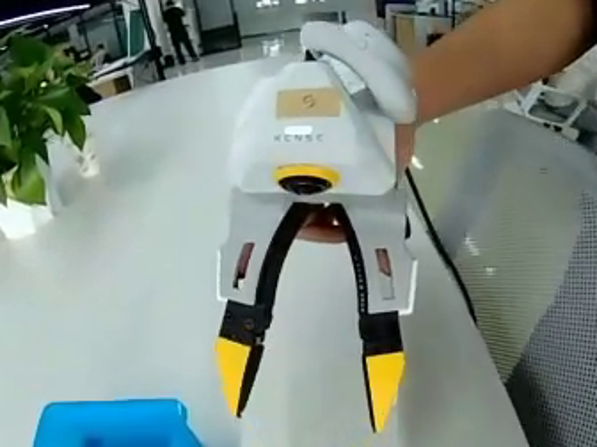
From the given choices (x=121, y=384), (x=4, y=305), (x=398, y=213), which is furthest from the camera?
(x=4, y=305)

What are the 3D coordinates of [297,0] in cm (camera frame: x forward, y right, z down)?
(534.4, -3.0, -366.6)

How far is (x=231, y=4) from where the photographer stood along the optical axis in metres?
5.37

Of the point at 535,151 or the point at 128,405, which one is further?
the point at 535,151

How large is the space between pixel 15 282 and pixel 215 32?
6244 millimetres

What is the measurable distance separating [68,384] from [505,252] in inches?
17.13

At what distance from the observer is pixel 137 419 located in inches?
8.31

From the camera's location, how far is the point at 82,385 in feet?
0.92

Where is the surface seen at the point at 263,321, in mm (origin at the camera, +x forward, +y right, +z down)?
(197, -19, 53)

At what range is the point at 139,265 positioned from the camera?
0.42 metres

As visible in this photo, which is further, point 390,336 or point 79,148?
point 79,148

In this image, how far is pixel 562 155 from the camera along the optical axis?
0.26m

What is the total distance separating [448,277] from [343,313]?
0.369 feet

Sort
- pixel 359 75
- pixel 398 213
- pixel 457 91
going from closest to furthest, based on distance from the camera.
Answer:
pixel 359 75 < pixel 398 213 < pixel 457 91

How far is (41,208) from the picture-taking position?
1.824 feet

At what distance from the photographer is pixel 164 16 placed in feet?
16.85

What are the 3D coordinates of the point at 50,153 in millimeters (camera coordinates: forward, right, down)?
(980, -768, -254)

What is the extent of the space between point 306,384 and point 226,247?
0.13 metres

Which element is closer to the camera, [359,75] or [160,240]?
[359,75]

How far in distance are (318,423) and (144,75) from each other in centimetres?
235.6

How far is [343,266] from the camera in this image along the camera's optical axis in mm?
373

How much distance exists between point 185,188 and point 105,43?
5857mm

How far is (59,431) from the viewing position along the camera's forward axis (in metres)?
0.20
